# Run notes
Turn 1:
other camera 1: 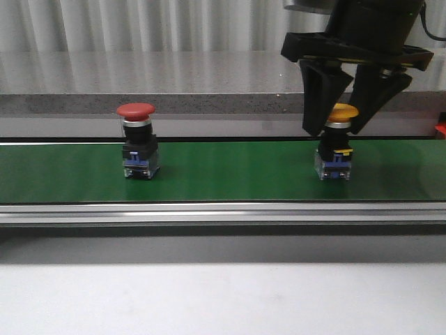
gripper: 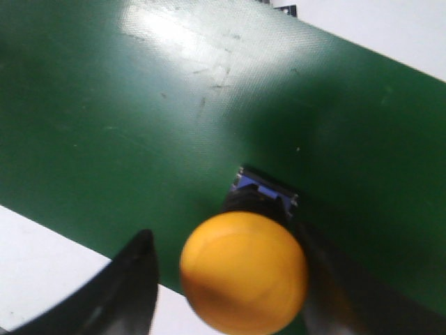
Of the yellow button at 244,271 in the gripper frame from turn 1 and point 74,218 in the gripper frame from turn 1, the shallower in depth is the yellow button at 244,271 in the gripper frame from turn 1.
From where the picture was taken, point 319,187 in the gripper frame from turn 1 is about seventeen centimetres away.
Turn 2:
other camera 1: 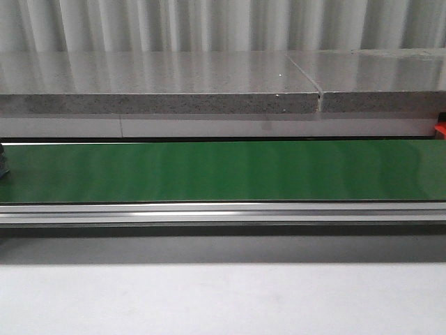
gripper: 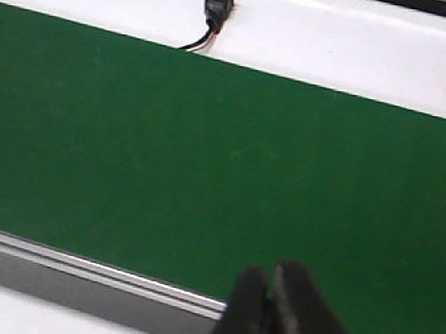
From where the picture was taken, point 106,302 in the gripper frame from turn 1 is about seven centimetres away.
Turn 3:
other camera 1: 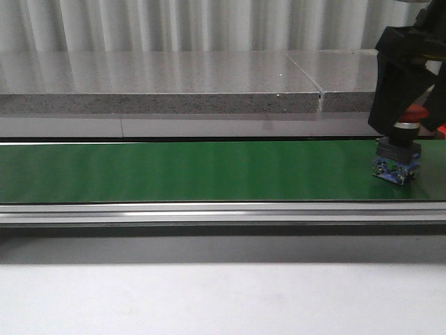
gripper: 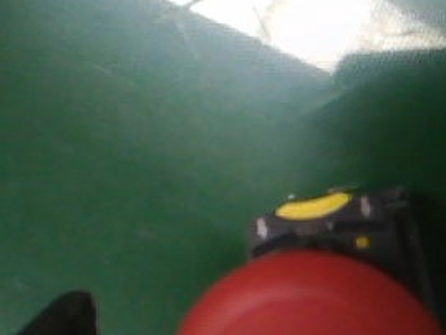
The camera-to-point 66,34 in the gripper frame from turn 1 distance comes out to seventeen centimetres.
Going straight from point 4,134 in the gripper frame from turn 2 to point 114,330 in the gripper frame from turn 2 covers twelve centimetres.
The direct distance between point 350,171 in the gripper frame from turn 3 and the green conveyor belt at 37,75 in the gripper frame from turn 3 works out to seven centimetres.
